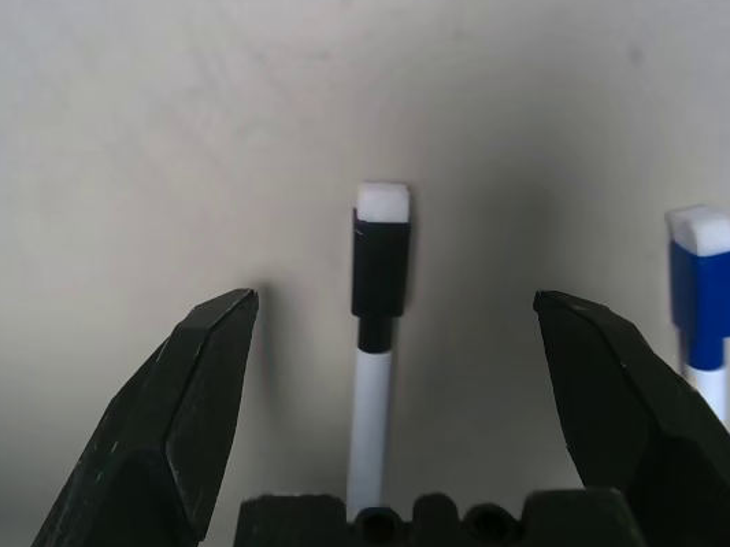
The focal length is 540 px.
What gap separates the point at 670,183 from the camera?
0.126 meters

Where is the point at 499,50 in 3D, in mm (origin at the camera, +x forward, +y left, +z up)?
(113, -28, 47)

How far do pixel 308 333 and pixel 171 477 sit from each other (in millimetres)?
64

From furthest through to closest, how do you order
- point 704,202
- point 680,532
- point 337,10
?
point 704,202 > point 337,10 > point 680,532

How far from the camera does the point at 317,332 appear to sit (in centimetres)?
13.6

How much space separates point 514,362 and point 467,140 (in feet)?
0.196

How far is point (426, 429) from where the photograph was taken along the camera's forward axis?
150 mm

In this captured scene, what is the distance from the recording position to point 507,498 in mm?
161

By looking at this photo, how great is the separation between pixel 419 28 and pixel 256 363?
0.290 feet

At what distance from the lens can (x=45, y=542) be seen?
60 mm

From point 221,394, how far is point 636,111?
105 mm

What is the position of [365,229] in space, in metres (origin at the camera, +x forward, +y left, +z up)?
(0.121, 0.000, 0.010)

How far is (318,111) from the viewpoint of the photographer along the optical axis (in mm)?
115

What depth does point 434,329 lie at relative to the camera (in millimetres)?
137

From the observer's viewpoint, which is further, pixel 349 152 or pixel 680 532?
pixel 349 152

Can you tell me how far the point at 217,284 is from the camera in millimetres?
130
